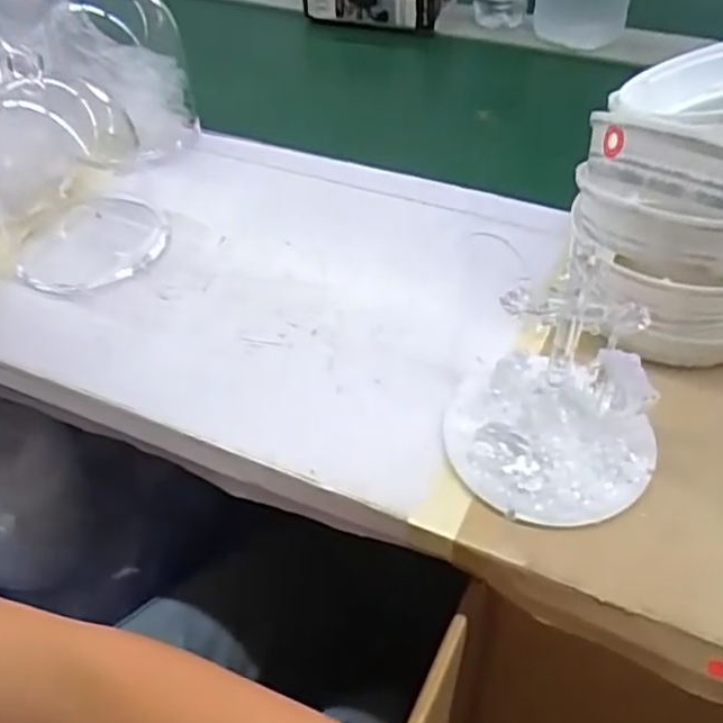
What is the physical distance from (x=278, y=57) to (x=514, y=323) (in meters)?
0.680

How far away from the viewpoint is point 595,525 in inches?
17.93

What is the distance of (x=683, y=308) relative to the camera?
0.485m

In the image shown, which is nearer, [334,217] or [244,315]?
[244,315]

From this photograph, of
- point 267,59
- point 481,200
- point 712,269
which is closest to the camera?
point 712,269

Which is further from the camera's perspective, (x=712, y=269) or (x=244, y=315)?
(x=244, y=315)

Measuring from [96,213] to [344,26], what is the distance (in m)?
0.444

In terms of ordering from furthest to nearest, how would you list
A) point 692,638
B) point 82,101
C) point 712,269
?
point 82,101 > point 712,269 > point 692,638

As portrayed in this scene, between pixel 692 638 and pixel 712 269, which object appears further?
pixel 712 269

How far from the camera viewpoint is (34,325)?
2.121 feet

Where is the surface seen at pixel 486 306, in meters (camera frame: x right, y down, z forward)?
(0.094, -0.042, 0.579)

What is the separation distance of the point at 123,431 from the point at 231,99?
763 millimetres

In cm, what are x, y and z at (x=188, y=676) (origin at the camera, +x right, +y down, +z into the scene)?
(-8.9, 16.1, 39.1)

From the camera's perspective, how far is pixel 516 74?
91.3 centimetres

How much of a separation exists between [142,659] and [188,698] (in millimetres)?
30

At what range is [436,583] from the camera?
2.673ft

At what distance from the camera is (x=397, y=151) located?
1074mm

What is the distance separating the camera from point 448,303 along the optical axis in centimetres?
59.7

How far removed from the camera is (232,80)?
113.7cm

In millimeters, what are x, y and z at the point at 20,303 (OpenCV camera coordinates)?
(-287, -49, 638)

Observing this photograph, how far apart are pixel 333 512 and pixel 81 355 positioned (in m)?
0.286

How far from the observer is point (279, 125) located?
3.819 ft

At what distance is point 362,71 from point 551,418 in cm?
65.2
